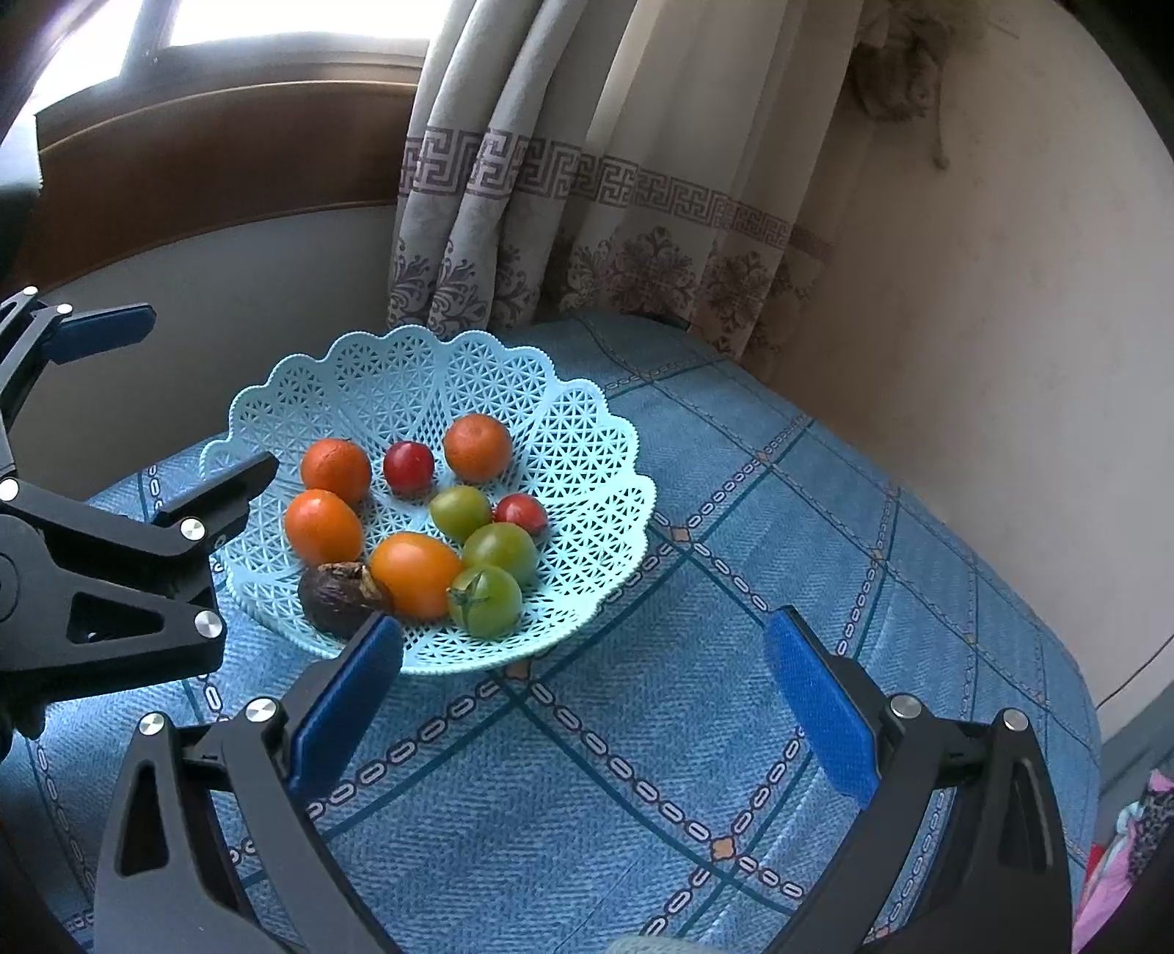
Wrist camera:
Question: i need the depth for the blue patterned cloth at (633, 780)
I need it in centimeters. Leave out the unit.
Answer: 16.2

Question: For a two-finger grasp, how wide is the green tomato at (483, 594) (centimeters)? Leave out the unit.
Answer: 2.9

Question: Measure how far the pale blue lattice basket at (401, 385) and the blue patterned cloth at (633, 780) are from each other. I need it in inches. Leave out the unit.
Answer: 10.0

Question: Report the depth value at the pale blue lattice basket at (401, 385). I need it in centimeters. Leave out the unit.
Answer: 26.5

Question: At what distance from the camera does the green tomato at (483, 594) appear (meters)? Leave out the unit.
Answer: 0.164

